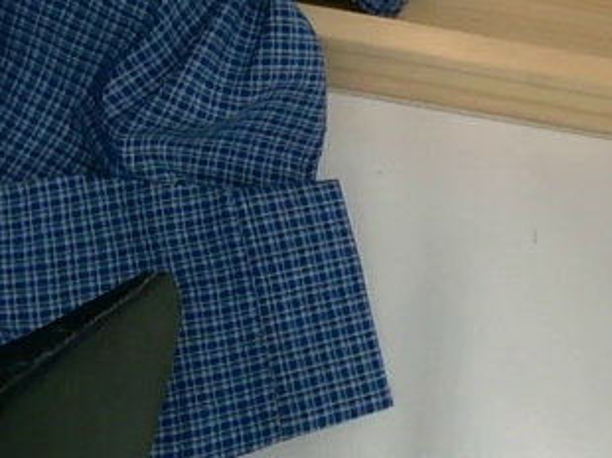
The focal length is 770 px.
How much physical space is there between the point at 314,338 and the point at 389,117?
0.413 feet

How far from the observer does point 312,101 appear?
14.53 inches

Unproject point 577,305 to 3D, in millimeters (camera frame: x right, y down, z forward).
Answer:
(135, 38, 375)

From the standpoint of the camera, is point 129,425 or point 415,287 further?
point 415,287

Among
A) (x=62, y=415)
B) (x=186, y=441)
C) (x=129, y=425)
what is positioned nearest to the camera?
(x=62, y=415)

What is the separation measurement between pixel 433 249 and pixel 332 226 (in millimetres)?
54

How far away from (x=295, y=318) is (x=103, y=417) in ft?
0.798

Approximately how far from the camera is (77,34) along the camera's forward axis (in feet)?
1.192

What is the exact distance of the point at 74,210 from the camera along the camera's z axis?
36.5cm

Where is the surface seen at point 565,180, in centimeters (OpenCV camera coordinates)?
(13.8, -2.6, 39.7)

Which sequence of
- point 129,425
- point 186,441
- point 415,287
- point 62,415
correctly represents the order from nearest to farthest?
1. point 62,415
2. point 129,425
3. point 186,441
4. point 415,287

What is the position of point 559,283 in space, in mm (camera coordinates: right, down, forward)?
(128, 27, 378)

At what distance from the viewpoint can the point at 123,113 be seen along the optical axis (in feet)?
1.138

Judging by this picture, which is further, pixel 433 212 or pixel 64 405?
pixel 433 212

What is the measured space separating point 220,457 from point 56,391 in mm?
252

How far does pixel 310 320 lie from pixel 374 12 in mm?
167

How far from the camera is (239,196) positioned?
0.366m

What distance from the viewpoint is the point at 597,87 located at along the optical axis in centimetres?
36.1

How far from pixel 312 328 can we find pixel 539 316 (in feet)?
0.367

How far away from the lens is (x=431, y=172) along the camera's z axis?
39.7 cm

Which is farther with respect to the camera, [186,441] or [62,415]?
[186,441]

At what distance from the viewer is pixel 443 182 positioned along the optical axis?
395 millimetres

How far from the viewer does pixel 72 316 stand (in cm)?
12.5
